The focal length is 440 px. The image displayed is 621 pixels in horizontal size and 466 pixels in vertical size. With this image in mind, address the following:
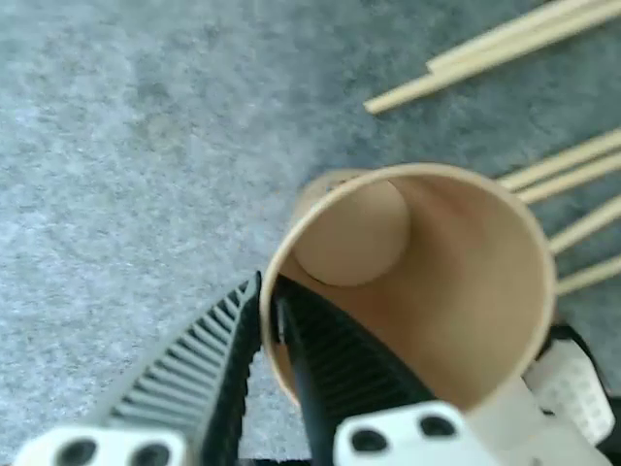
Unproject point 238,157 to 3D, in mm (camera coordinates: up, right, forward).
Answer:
(31, -28, 177)

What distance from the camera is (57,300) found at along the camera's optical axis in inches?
8.01

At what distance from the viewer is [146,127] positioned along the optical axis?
17.2 cm

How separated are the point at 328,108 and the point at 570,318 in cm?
15.5

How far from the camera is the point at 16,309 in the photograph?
20.6 cm

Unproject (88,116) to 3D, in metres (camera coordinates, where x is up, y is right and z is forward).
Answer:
(0.046, -0.085, 0.171)

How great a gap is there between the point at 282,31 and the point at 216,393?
4.97 inches

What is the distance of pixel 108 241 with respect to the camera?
191 mm

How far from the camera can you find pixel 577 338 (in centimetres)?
21.3

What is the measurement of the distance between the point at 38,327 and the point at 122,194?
0.084 metres

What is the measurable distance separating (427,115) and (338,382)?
11.8cm

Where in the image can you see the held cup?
(436, 281)

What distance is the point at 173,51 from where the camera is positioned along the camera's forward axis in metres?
0.161

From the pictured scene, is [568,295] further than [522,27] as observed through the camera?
Yes

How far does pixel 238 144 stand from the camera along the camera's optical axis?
174mm

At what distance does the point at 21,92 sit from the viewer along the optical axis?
167 mm
